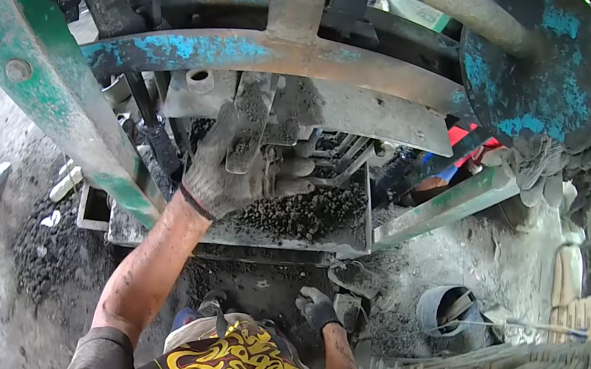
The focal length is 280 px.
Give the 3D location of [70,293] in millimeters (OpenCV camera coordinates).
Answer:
(-1210, 557, 1045)

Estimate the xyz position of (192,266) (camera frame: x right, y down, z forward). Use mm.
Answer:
(-512, 409, 1277)

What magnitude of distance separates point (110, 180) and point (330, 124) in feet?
1.166

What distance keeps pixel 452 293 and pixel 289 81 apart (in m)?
1.400

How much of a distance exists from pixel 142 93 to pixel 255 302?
44.94 inches

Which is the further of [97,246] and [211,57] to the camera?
[97,246]

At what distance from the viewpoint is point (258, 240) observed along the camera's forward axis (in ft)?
2.452

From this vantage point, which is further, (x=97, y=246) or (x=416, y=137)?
(x=97, y=246)

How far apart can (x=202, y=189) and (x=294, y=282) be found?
3.804ft

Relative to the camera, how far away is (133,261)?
0.315m

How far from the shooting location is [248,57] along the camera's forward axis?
0.343m

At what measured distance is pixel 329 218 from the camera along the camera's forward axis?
831mm

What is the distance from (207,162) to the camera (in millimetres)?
327

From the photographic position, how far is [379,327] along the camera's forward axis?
1291 mm

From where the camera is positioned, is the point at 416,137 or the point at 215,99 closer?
the point at 215,99

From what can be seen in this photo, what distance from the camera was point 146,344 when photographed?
107.4cm

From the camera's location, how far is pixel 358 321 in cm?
128.8

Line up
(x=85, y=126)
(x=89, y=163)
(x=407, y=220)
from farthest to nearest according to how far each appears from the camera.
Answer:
(x=407, y=220)
(x=89, y=163)
(x=85, y=126)

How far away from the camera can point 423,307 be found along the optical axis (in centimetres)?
126.5

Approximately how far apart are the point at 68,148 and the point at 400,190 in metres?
1.004

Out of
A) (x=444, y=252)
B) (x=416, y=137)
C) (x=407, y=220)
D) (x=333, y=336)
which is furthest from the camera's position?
(x=444, y=252)

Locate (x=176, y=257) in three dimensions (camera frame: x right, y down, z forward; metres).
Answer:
(-0.159, 0.097, 0.339)

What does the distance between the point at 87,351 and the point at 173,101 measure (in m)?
0.346
